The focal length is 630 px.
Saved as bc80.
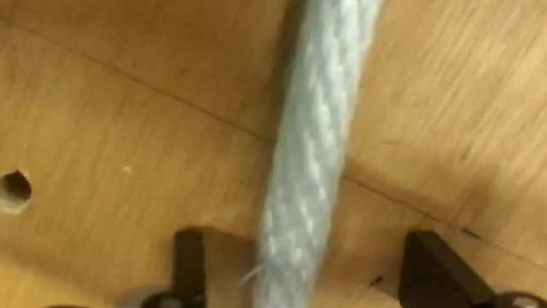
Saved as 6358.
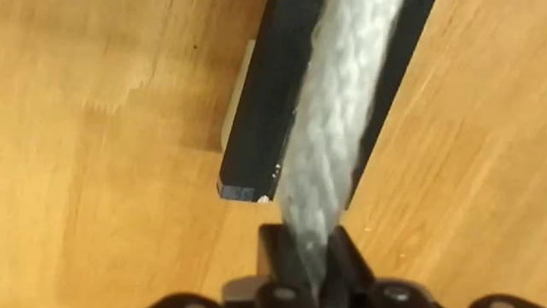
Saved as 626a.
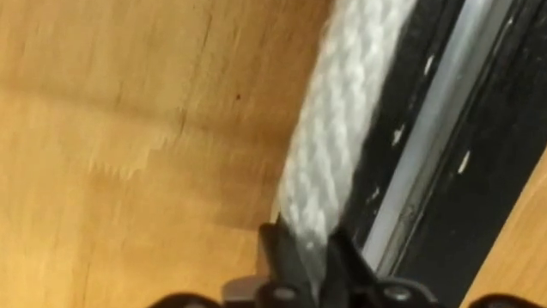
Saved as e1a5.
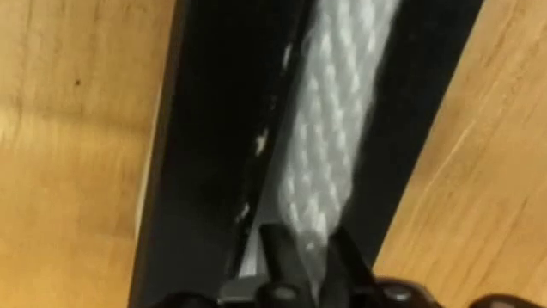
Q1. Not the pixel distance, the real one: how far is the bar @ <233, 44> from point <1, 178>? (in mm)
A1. about 127 millimeters

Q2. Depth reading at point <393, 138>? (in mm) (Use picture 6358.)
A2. about 378 millimeters

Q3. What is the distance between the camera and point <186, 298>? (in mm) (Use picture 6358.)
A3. about 119 millimeters

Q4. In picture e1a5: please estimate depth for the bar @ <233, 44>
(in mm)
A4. about 130 millimeters

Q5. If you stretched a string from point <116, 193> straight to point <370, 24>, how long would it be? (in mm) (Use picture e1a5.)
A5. about 126 millimeters

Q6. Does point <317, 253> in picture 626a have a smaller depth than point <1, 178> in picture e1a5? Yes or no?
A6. yes

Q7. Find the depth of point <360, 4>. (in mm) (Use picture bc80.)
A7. about 140 millimeters

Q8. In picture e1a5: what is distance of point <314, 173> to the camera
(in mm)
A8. about 138 millimeters

